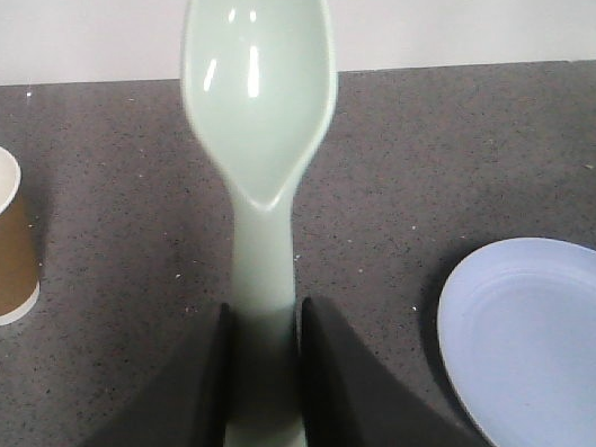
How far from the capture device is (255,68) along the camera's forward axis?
125 mm

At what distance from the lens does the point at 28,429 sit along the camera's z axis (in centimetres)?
38.9

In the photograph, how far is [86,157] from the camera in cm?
55.9

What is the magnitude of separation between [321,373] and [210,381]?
0.060 ft

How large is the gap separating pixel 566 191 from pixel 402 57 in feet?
0.83

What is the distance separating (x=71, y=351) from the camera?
1.404 ft

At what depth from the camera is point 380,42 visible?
0.69m

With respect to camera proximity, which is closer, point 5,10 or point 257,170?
point 257,170

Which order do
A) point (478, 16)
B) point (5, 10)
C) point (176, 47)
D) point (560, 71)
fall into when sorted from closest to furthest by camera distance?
point (5, 10) → point (176, 47) → point (478, 16) → point (560, 71)

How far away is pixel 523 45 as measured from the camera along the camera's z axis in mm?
740

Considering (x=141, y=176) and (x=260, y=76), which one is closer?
(x=260, y=76)

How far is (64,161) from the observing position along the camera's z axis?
552mm

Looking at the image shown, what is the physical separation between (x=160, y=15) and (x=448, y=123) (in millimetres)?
353

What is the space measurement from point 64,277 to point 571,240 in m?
0.48

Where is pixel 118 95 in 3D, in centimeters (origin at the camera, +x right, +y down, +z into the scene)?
(-20.7, -14.9, 62.6)

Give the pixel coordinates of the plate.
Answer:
(545,358)

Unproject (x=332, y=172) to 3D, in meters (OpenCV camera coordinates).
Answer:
(0.037, -0.054, 0.588)

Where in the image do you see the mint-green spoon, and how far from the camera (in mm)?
[258, 77], 124 mm

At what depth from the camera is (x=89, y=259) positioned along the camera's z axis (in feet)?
1.58
